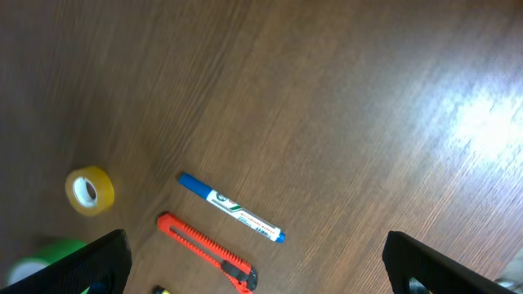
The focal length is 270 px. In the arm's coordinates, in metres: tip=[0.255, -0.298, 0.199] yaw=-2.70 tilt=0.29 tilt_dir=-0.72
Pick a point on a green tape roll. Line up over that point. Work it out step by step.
Green tape roll: at (53, 252)
Spot straight below the gripper: (281, 147)
Offset right in the image ≈ -0.280 m
Offset up in the image ≈ -0.136 m
Image right, in the arm's axes = (cos(yaw), sin(yaw)) = (cos(-2.70), sin(-2.70)) = (-0.904, -0.427)
Image up, in the arm's axes = (-sin(yaw), cos(yaw)) = (0.427, -0.904)
Move = offset right × image right + offset up × image up = -0.280 × (-0.904, -0.427) + (-0.136) × (0.427, -0.904) = (0.195, 0.243) m
Goal = tip + move = (0.255, -0.298) + (0.195, 0.243) = (0.450, -0.055) m
Distance to move = √(0.195² + 0.243²) = 0.312 m
Lined up to begin with (within 0.02 m)? 0.312 ≥ 0.02, so no
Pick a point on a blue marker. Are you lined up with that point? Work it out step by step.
Blue marker: at (218, 200)
Spot straight below the gripper: (281, 147)
Offset right in the image ≈ -0.072 m
Offset up in the image ≈ -0.062 m
Image right, in the arm's axes = (cos(yaw), sin(yaw)) = (cos(-2.70), sin(-2.70)) = (-0.904, -0.427)
Image up, in the arm's axes = (-sin(yaw), cos(yaw)) = (0.427, -0.904)
Move = offset right × image right + offset up × image up = -0.072 × (-0.904, -0.427) + (-0.062) × (0.427, -0.904) = (0.039, 0.087) m
Goal = tip + move = (0.255, -0.298) + (0.039, 0.087) = (0.294, -0.211) m
Distance to move = √(0.039² + 0.087²) = 0.095 m
Lined up (within 0.02 m)? 0.095 ≥ 0.02, so no
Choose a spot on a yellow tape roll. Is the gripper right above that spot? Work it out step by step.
Yellow tape roll: at (90, 190)
Spot straight below the gripper: (281, 147)
Offset right in the image ≈ -0.243 m
Offset up in the image ≈ -0.062 m
Image right, in the arm's axes = (cos(yaw), sin(yaw)) = (cos(-2.70), sin(-2.70)) = (-0.904, -0.427)
Image up, in the arm's axes = (-sin(yaw), cos(yaw)) = (0.427, -0.904)
Move = offset right × image right + offset up × image up = -0.243 × (-0.904, -0.427) + (-0.062) × (0.427, -0.904) = (0.193, 0.160) m
Goal = tip + move = (0.255, -0.298) + (0.193, 0.160) = (0.448, -0.138) m
Distance to move = √(0.193² + 0.160²) = 0.251 m
Lined up (within 0.02 m)? 0.251 ≥ 0.02, so no
